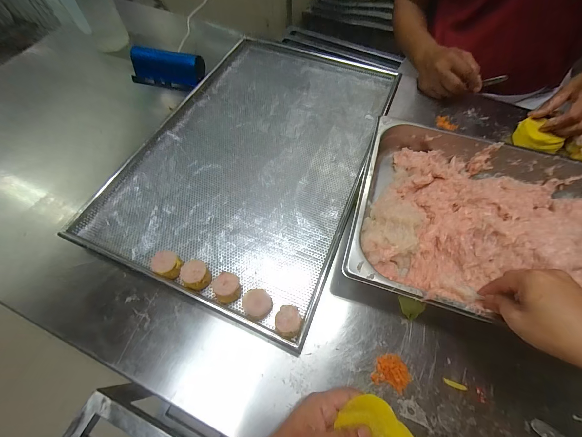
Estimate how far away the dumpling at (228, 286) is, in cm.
37.6
